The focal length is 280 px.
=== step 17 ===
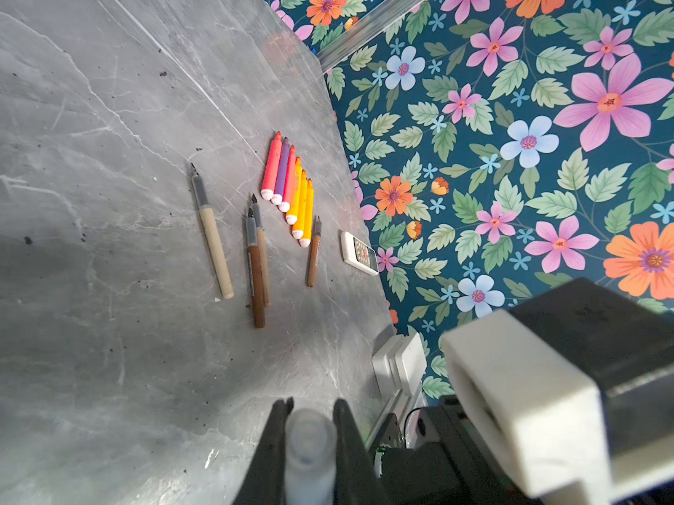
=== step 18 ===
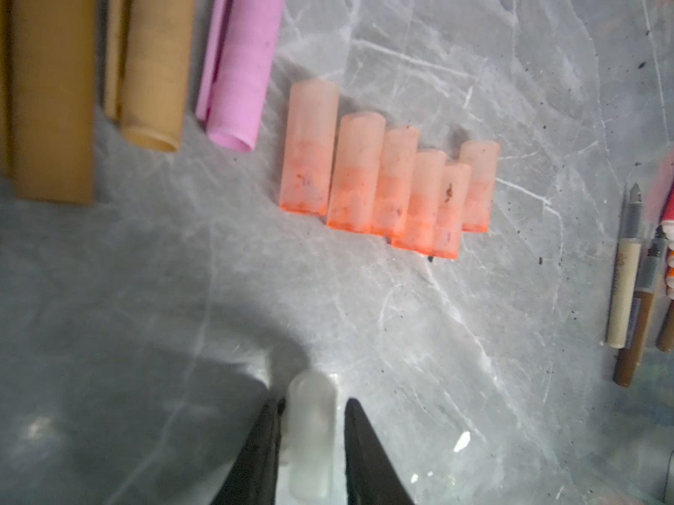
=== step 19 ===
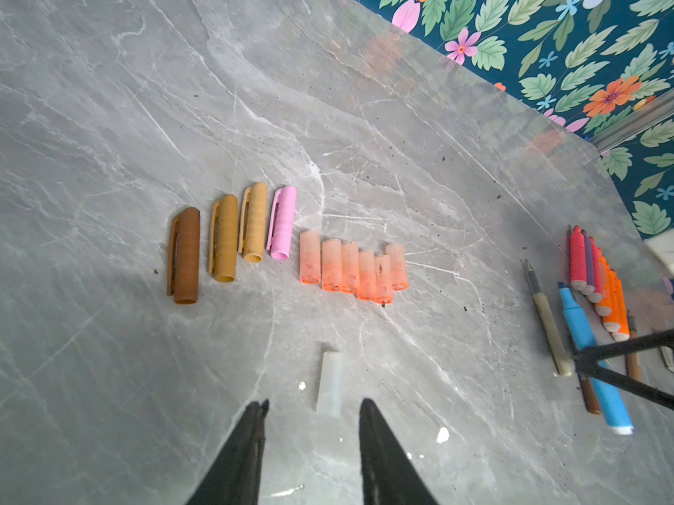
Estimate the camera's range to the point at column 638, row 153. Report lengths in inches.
27.2 inches.
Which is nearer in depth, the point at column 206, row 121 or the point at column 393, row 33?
The point at column 206, row 121.
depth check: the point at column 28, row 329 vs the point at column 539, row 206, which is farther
The point at column 539, row 206.
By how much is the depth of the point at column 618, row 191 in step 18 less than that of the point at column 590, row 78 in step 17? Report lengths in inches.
11.4 inches.
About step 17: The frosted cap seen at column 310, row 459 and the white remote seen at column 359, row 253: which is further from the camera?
The white remote.
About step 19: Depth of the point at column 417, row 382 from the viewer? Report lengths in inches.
8.8 inches.
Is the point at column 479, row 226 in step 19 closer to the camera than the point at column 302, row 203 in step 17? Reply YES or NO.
YES.
